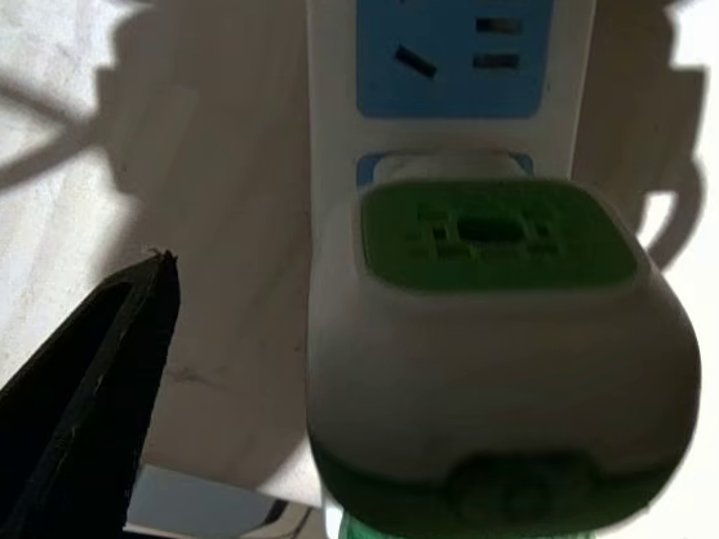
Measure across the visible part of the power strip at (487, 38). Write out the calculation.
Real size ~ 4.4 cm
Opposite edges: (309, 45), (590, 35)
Size in pixels = sqrt((590 - 309)**2 + (45 - 35)**2) = 281 px
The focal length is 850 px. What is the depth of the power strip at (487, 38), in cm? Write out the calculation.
Distance from the camera = focal length * real size / size in pixels = 850 * 4.4 / 281 = 13.3 cm
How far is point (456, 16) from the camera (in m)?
0.129
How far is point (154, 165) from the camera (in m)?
0.200
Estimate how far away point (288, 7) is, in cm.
17.8
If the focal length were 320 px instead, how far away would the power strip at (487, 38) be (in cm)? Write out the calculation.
Distance from the camera = focal length * real size / size in pixels = 320 * 4.4 / 281 = 5.0 cm
